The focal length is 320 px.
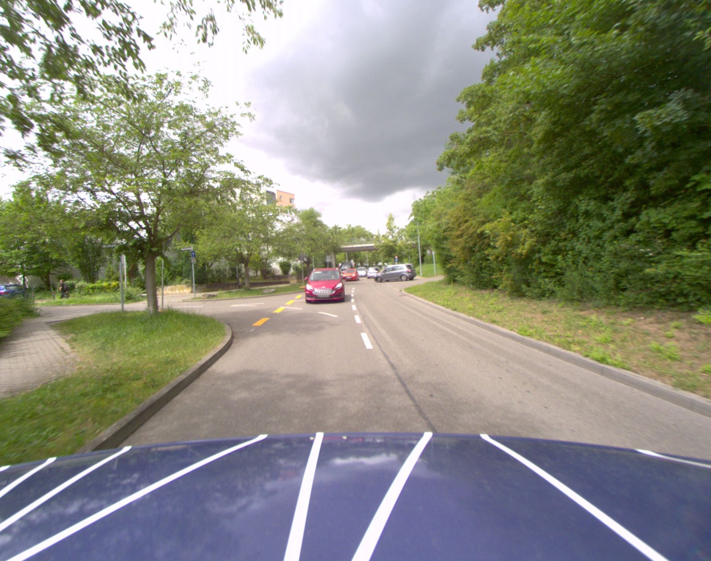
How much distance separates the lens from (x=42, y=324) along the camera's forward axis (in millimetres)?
10492

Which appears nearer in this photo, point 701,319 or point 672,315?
point 701,319

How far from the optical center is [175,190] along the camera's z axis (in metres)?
5.94

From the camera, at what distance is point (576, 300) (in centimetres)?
831

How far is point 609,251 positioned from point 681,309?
1545mm

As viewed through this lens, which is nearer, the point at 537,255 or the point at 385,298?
the point at 537,255

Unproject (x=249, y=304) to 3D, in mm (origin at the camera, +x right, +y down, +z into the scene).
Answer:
(-5547, 1254, 15980)

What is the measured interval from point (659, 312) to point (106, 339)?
11.2m

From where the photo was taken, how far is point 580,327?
6719mm

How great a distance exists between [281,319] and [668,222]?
31.7ft

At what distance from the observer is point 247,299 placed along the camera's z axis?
18898 millimetres

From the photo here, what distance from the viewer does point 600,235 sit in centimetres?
758

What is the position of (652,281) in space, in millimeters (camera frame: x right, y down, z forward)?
(4554, 3, 5579)

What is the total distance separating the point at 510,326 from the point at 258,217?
17199 mm

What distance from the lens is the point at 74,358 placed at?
5740mm

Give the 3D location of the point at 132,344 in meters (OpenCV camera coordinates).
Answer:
(-4.92, 1.40, 6.53)

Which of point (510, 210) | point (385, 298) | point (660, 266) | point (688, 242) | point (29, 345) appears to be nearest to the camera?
point (688, 242)

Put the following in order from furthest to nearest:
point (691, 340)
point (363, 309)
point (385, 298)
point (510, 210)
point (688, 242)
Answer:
point (385, 298) → point (363, 309) → point (510, 210) → point (688, 242) → point (691, 340)

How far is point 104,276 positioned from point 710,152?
36938 mm

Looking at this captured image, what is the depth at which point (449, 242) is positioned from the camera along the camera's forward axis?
14.4 meters

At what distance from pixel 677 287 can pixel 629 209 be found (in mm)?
1752

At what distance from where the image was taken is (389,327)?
8867 mm
